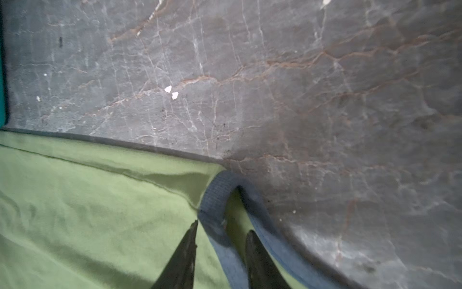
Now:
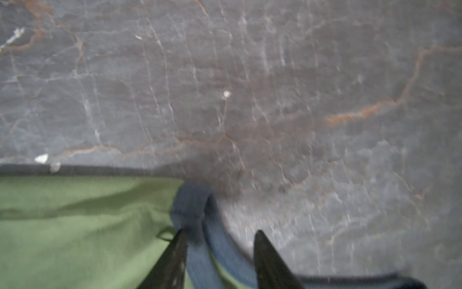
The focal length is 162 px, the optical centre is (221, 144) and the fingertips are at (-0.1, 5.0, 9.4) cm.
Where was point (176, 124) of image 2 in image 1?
[265, 48]
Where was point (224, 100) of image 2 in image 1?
[323, 9]
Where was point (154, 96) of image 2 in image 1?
[246, 24]
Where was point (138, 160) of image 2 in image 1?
[230, 87]
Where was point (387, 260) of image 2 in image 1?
out of view
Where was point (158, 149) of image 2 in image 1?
[247, 75]
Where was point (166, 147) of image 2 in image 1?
[255, 72]
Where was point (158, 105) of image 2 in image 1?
[249, 31]
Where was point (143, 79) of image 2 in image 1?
[237, 10]
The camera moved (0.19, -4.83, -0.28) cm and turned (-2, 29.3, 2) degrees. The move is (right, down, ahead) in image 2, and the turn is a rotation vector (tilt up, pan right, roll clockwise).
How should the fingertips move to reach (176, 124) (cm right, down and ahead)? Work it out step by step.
Same point in image 1: (265, 48)
Lens distortion: small
Without the rotation = (265, 48) rotated by (2, -29.3, -2) degrees = (177, 40)
Parallax in y = 40 - 124 = -84 px
Pixels from centre = 40 - 144 = -104 px
Depth = (focal length · move down - pixels from centre · move ahead) / parallax = (162 · (-4.83) - (-104) · (-0.28)) / (-84) = (-782.46 - 29.12) / (-84) = -811.58 / (-84) = 9.7 cm
Right of the camera = (x - centre x) · depth / focal length = (176 - 221) · 9.7 / 162 = -2.7 cm
Down from the camera = (y - centre y) · depth / focal length = (124 - 144) · 9.7 / 162 = -1.2 cm
From the fingertips = (right, down, depth) - fingertips = (-2.7, -1.2, 9.7) - (-0.1, 5.0, 9.4) = (-2.6, -6.2, 0.3) cm
Between the fingers? no
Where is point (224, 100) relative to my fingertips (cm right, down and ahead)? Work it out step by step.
Same point in image 1: (323, 9)
Lens distortion: small
Without the rotation = (323, 9) rotated by (2, -29.3, -2) degrees = (226, 19)
Parallax in y = 19 - 100 = -81 px
Pixels from centre = 19 - 144 = -125 px
Depth = (focal length · move down - pixels from centre · move ahead) / parallax = (162 · (-4.83) - (-125) · (-0.28)) / (-81) = (-782.46 - 35) / (-81) = -817.46 / (-81) = 10.1 cm
Right of the camera ≈ 0.2 cm
Down from the camera ≈ -2.5 cm
From the fingertips = (right, down, depth) - fingertips = (0.2, -2.5, 10.1) - (-0.1, 5.0, 9.4) = (0.3, -7.5, 0.7) cm
Between the fingers? no
